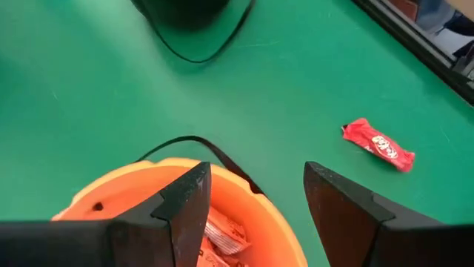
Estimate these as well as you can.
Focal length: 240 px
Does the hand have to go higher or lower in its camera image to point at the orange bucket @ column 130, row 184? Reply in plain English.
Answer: Down, in the camera frame.
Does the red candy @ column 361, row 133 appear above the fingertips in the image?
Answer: Yes.
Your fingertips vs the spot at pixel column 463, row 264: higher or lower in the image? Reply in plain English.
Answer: In the image, the fingertips appear higher than the spot at pixel column 463, row 264.
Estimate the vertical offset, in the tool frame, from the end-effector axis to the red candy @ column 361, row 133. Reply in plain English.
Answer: Go 48 mm down.
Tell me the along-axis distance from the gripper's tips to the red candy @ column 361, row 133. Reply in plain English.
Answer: About 174 mm, forward only.
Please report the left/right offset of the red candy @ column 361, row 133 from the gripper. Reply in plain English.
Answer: Looks like 139 mm to the right.
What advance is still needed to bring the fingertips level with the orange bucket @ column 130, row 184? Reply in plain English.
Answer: Approximately 49 mm.
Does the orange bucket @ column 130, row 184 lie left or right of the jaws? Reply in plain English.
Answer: Left!
